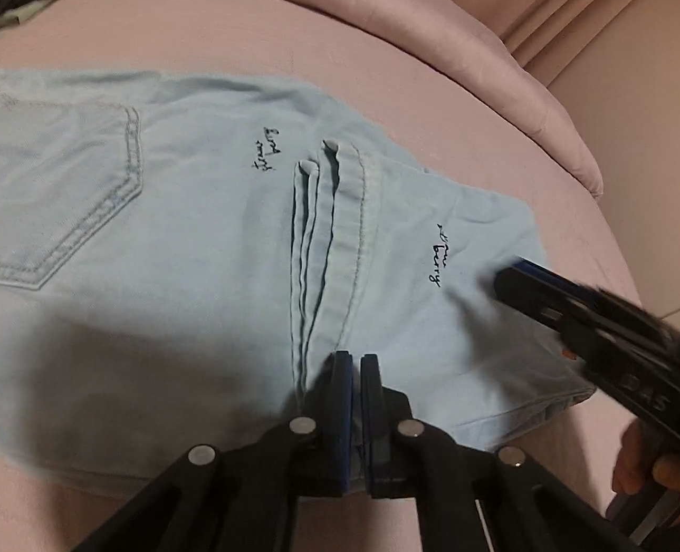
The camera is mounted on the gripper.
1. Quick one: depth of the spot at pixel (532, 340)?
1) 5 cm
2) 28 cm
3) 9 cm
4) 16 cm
4
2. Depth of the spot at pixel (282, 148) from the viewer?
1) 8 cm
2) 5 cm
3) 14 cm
3
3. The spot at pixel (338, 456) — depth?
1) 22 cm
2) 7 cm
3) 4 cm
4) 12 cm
2
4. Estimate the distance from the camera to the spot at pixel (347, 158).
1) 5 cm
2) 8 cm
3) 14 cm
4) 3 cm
3
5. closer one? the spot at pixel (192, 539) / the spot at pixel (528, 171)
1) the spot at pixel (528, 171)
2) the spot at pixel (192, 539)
2
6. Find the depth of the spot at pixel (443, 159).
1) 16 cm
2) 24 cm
2
